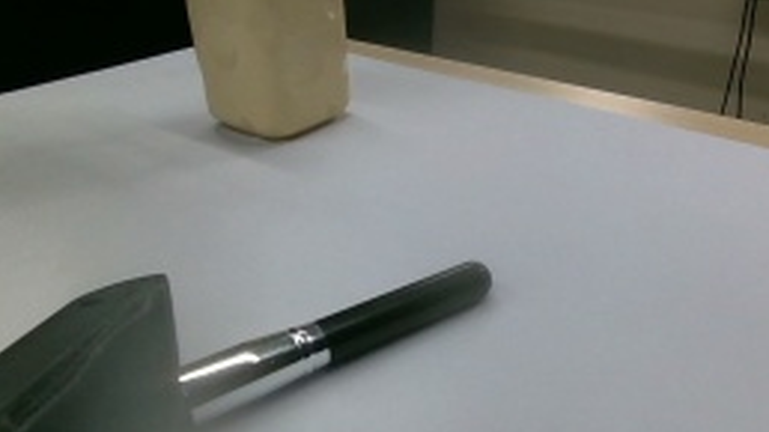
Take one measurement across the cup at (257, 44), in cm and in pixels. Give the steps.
Physical size ≈ 9.7 cm
Edges: (198, 53), (345, 32)
Apparent size = √((345 - 198)² + (53 - 32)²) = 148 px
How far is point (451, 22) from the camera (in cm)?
173.8
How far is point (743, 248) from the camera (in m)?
0.303
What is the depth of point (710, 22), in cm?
136.1
